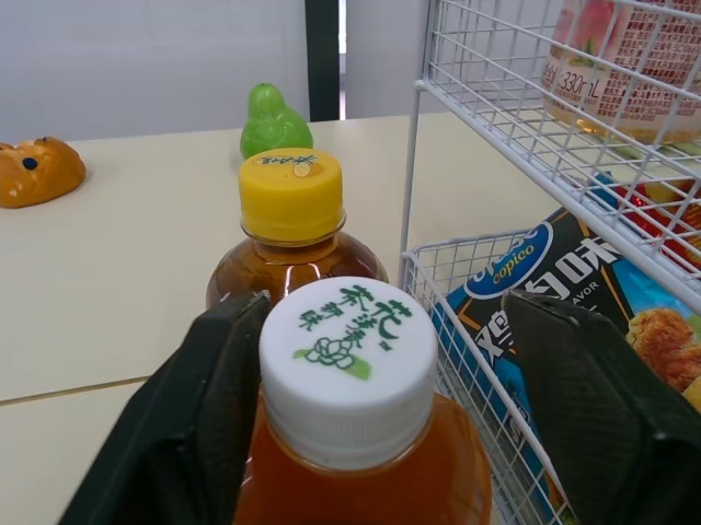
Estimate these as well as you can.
### Check which of the point at (44, 97) and the point at (245, 323) is farther from the camera.
A. the point at (44, 97) B. the point at (245, 323)
A. the point at (44, 97)

### Does the point at (468, 313) fall at a range of less than 0.3 meters from the camera?
A. Yes B. No
A. Yes

### How far is the yellow cap at pixel (291, 197) from me, looking through this camera?
A. 0.758 meters B. 0.401 meters C. 0.113 meters D. 0.213 meters
C. 0.113 meters

### What distance is the white-capped amber tea bottle at pixel (347, 356) from the camera at?
A. 0.125 meters B. 0.034 meters C. 0.066 meters D. 0.018 meters
C. 0.066 meters

### Range to the point at (613, 241)?
A. 0.099 meters B. 0.180 meters C. 0.325 meters
A. 0.099 meters

